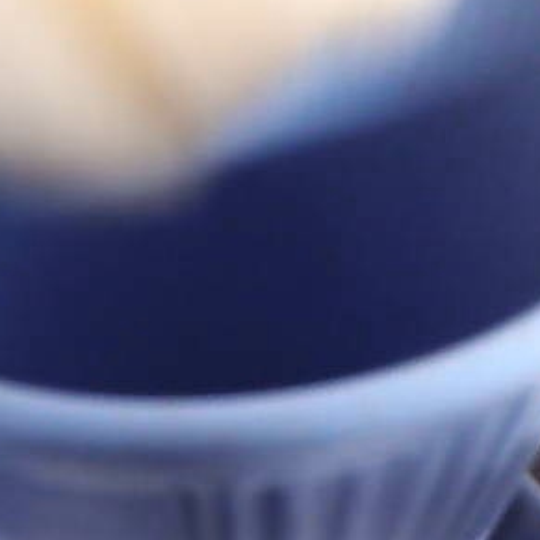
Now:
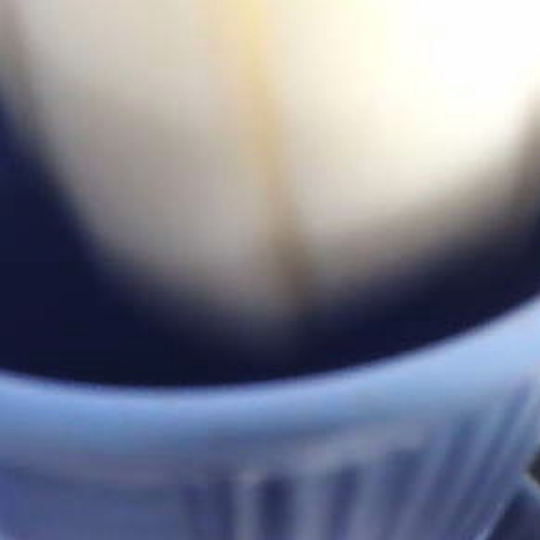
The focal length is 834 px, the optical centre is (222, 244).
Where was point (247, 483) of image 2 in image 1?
on the gripper
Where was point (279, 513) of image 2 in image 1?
on the gripper
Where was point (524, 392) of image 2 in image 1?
on the gripper
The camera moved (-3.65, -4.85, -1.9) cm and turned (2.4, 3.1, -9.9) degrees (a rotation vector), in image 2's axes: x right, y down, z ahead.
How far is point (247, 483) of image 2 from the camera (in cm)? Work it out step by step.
In image 1: it moves with the camera, so can't triangulate
Depth by eye: about 5.9 cm
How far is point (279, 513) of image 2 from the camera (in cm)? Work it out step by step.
In image 1: it moves with the camera, so can't triangulate
Depth by eye: about 6.4 cm
